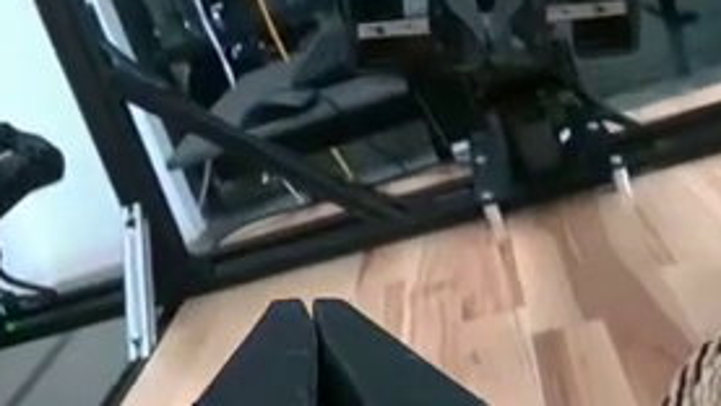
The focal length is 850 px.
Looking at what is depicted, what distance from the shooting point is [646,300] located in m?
0.551

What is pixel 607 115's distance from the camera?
0.779 metres

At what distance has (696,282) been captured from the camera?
552 millimetres

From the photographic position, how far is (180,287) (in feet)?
2.661

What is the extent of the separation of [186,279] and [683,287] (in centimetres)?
44.8

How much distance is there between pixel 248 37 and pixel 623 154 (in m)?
3.283

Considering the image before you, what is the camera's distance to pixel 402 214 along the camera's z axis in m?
0.774

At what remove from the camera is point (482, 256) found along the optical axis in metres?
0.690

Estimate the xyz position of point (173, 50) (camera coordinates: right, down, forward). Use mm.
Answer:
(-894, -725, 3921)

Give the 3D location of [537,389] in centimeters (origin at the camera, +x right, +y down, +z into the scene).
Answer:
(9.8, 10.5, 49.7)

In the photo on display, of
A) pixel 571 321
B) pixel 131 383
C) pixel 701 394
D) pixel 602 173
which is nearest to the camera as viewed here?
pixel 701 394

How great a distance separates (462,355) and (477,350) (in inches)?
0.41

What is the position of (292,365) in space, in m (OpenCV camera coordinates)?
(-0.007, 0.016, 0.083)

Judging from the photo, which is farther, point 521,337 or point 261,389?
point 521,337

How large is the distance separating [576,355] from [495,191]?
24.5 centimetres

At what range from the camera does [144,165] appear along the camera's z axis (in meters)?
0.775

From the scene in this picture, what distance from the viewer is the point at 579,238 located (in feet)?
2.181

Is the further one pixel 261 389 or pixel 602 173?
pixel 602 173

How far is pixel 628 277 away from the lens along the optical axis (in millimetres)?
585

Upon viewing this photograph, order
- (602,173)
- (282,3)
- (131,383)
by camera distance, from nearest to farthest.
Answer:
1. (131,383)
2. (602,173)
3. (282,3)

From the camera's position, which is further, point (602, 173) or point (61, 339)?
point (61, 339)

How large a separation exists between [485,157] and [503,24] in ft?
0.895

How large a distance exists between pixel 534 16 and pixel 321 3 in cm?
333.5
